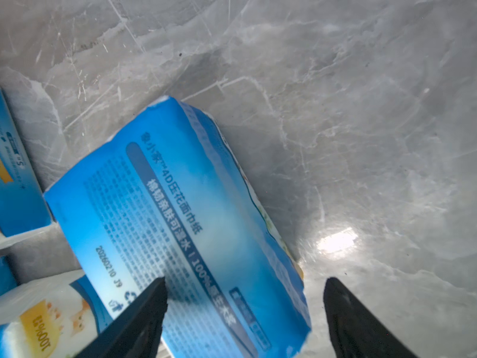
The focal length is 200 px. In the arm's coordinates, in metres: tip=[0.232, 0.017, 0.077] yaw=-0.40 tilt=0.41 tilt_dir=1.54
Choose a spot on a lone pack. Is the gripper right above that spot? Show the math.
Lone pack: at (176, 201)
Going straight down, the gripper lands at: (247, 290)
Gap right in the image: about -0.034 m
Gap up in the image: about 0.039 m
Image right, in the arm's axes = (cos(yaw), sin(yaw)) = (cos(-0.40), sin(-0.40)) = (0.921, -0.389)
Image up, in the arm's axes = (-sin(yaw), cos(yaw)) = (0.389, 0.921)
Move = gap right * image right + gap up * image up = -0.034 * (0.921, -0.389) + 0.039 * (0.389, 0.921) = (-0.016, 0.049) m
Goal = tip + move = (0.232, 0.017) + (-0.016, 0.049) = (0.216, 0.066) m
Length of the move = sqrt((-0.016)^2 + 0.049^2) = 0.052 m
Lined up (within 0.02 m)? 0.052 >= 0.02, so no
